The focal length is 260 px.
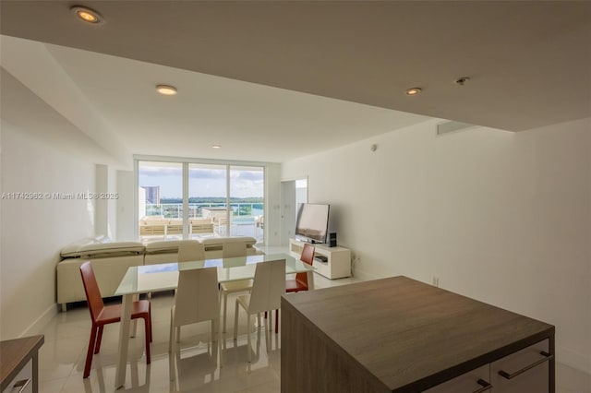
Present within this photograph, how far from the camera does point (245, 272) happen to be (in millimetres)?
2674

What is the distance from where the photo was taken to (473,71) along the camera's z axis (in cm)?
138

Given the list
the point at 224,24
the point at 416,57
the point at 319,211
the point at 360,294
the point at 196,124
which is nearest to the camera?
the point at 224,24

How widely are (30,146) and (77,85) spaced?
3.63 feet

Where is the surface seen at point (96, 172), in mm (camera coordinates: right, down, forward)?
(-3910, -481, 5078)

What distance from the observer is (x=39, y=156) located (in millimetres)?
2916

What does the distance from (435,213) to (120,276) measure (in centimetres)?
423

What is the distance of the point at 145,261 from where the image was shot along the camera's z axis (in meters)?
3.53

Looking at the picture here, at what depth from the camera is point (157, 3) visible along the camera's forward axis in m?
0.88

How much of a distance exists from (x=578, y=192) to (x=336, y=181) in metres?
3.46

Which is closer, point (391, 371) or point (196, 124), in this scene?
point (391, 371)

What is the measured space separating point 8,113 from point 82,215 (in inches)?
119

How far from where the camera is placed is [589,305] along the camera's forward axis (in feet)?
7.01

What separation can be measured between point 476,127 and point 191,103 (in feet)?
10.4

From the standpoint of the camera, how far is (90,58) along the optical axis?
1865mm

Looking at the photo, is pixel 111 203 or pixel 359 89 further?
pixel 111 203

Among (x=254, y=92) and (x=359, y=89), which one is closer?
(x=359, y=89)

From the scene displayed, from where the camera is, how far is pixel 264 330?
2.90 metres

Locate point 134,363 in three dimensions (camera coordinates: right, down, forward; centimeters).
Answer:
(-142, 147, 227)

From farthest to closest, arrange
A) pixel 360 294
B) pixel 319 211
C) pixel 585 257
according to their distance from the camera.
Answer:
1. pixel 319 211
2. pixel 585 257
3. pixel 360 294

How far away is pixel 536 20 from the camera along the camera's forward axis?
0.98 m

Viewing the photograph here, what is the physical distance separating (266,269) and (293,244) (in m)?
3.89

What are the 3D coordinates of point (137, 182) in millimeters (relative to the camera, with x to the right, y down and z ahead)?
(-3887, -351, 6344)
